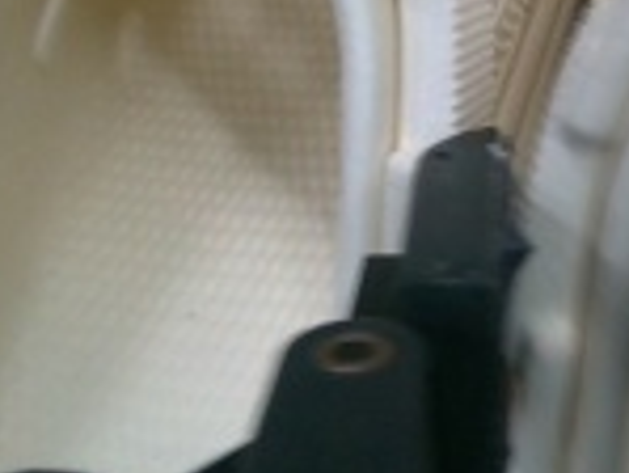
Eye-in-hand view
Next: point (453, 213) or point (149, 171), which is closer to the camera?

point (453, 213)

Okay, point (614, 247) versus point (170, 175): which one's closer to the camera?

point (614, 247)

If I'm looking through this camera, how far away is point (94, 289) in m?

0.189

What's the distance from my viewpoint to point (132, 306) in m?

0.188

Work out how far point (614, 247) is from point (170, 175). Measure in m.

0.119

What's the camera's distance to point (111, 141) in m?

0.190

